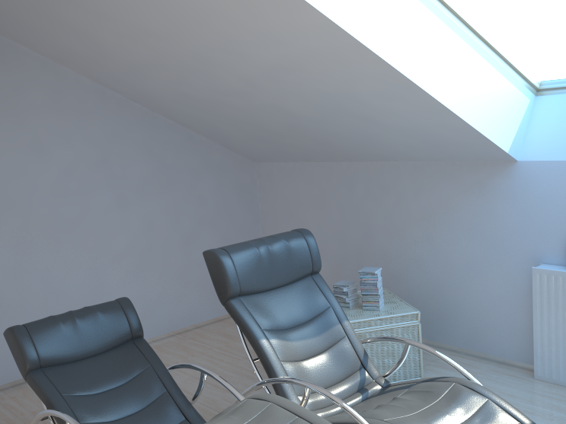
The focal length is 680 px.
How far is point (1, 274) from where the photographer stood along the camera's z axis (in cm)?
526

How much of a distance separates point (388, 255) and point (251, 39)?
2457 mm

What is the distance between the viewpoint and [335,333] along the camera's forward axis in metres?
3.93

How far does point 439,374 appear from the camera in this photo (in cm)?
490

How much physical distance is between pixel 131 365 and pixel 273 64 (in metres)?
2.01

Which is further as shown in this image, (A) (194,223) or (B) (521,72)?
(A) (194,223)

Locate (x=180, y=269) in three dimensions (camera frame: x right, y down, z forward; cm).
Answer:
(-97, 55, 635)

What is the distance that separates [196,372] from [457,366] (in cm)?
246

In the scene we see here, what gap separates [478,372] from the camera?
192 inches

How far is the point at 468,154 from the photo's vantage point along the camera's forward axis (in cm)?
484

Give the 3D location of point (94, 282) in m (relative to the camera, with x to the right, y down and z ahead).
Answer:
(-1.63, 0.61, 5.78)

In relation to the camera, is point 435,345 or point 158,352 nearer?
point 435,345

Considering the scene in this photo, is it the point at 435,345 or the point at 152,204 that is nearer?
the point at 435,345

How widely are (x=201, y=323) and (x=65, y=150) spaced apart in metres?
2.12

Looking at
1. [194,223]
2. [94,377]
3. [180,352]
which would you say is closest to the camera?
[94,377]

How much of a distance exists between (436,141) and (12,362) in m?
3.71

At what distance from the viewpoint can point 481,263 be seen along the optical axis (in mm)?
5026

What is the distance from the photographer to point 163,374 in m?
3.76

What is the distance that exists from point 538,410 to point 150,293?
344cm

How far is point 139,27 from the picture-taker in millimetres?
4251

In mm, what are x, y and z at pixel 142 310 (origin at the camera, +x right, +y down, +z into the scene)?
(-1279, 904, 6103)

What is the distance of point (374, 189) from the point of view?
18.7 feet

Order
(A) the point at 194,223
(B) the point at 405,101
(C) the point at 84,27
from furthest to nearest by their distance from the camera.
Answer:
(A) the point at 194,223, (C) the point at 84,27, (B) the point at 405,101
